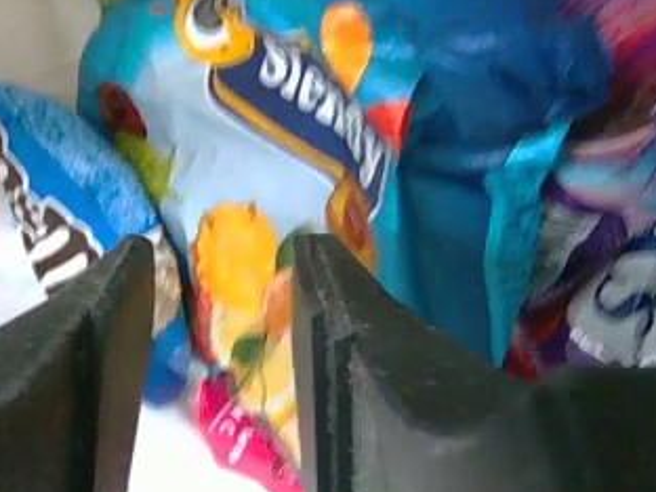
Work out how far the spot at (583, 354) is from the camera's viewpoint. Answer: 22.7 cm
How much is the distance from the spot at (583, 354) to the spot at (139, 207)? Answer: 13.3 cm
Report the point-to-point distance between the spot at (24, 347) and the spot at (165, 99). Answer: 16.5 cm
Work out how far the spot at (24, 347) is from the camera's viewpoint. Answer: 8.9 cm
